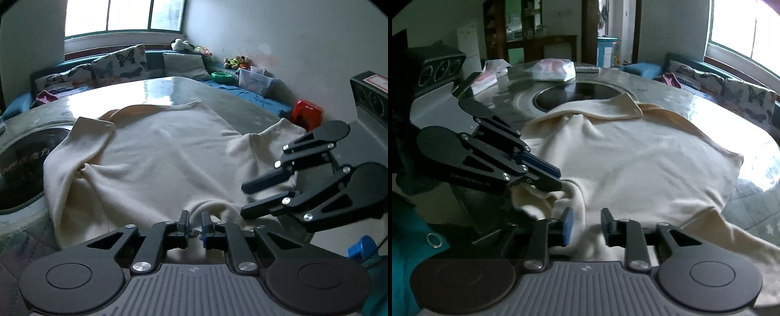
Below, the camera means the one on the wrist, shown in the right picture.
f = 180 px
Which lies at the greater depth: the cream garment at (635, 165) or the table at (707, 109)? table
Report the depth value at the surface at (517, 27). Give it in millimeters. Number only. 3579
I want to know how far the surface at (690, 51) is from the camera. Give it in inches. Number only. 56.1
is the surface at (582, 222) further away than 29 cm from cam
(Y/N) N.
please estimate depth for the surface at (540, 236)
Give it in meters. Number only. 0.076
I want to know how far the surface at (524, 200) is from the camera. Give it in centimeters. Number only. 18.8
